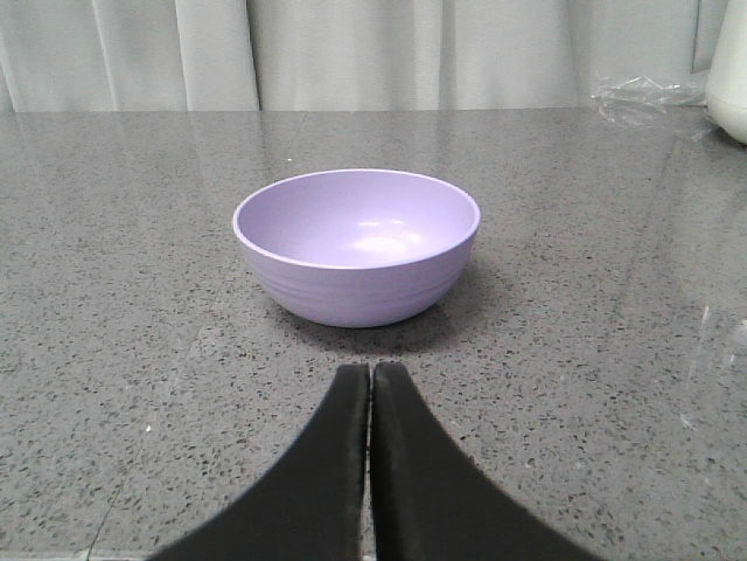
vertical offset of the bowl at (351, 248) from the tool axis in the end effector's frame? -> 5.3cm down
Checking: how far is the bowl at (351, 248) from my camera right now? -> about 37.1cm
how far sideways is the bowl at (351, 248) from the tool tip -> 1.0cm to the left
